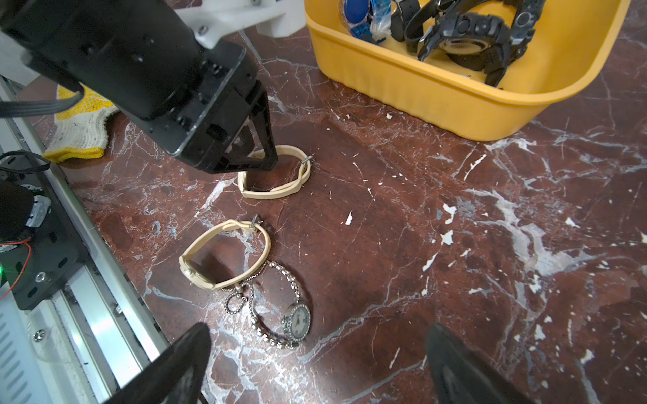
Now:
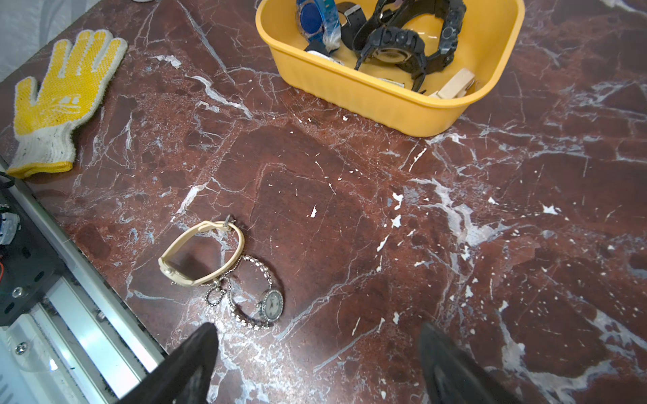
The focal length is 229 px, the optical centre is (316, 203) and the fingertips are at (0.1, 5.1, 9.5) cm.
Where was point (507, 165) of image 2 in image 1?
[591, 180]
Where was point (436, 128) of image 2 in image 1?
[501, 131]
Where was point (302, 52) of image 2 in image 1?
[352, 39]
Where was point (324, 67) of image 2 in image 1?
[377, 56]
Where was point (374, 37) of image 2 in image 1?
[446, 26]
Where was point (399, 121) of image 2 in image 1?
[457, 121]
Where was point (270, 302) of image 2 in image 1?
[296, 318]
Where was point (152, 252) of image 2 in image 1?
[174, 248]
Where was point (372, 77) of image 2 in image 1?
[436, 68]
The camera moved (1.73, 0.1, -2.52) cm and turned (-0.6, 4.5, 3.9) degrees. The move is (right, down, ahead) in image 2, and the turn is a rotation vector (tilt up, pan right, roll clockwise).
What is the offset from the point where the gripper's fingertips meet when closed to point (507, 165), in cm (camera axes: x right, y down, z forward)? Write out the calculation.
In image 1: (591, 180)
Lens distortion: small
With the camera's turn undone = (591, 180) rotated by (0.6, -4.5, -3.9) degrees = (549, 163)
Disparity in x = 549 − 507 = 42 px
Pixels from centre = 549 − 316 = 233 px
Depth = (focal length × move right − pixels from centre × move ahead) / disparity = (229 × 1.73 − 233 × (-2.52)) / 42 = (396.17 − (-587.16)) / 42 = 983.33 / 42 = 23.4 cm
Right of the camera ≈ 19.6 cm
Down from the camera ≈ -3.7 cm
From the fingertips = (right, down, depth) − fingertips = (19.6, -3.7, 23.4) − (0.1, 5.1, 9.5) = (19.5, -8.8, 13.9) cm
Is that point where the fingertips would close? no
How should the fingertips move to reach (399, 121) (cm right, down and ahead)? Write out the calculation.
In image 1: (457, 121)
Lens distortion: small
With the camera's turn undone = (457, 121) rotated by (0.6, -4.5, -3.9) degrees = (428, 113)
Disparity in x = 428 − 399 = 29 px
Pixels from centre = 428 − 316 = 112 px
Depth = (focal length × move right − pixels from centre × move ahead) / disparity = (229 × 1.73 − 112 × (-2.52)) / 29 = (396.17 − (-282.24)) / 29 = 678.41 / 29 = 23.4 cm
Right of the camera ≈ 8.6 cm
Down from the camera ≈ -7.9 cm
From the fingertips = (right, down, depth) − fingertips = (8.6, -7.9, 23.4) − (0.1, 5.1, 9.5) = (8.5, -13.0, 13.9) cm
Is that point where the fingertips would close? no
